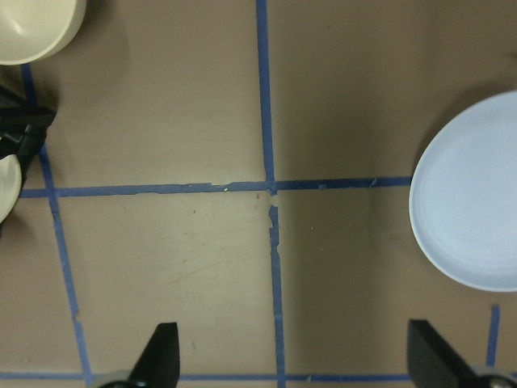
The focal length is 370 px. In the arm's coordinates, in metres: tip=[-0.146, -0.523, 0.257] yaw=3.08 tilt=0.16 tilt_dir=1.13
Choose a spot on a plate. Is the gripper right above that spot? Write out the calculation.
Plate: at (464, 183)
Spot straight below the gripper: (285, 187)
Error right in the image ≈ 0.194 m
Error up in the image ≈ 0.005 m
Image right, in the arm's axes = (cos(yaw), sin(yaw)) = (cos(3.08), sin(3.08)) = (-0.998, 0.062)
Image up, in the arm's axes = (-sin(yaw), cos(yaw)) = (-0.062, -0.998)
Move = error right × image right + error up × image up = 0.194 × (-0.998, 0.062) + 0.005 × (-0.062, -0.998) = (-0.194, 0.007) m
New position = tip + move = (-0.146, -0.523) + (-0.194, 0.007) = (-0.340, -0.516) m
Length of the move = √((-0.194)² + 0.007²) = 0.194 m
Lined up (within 0.02 m)? 0.194 ≥ 0.02, so no
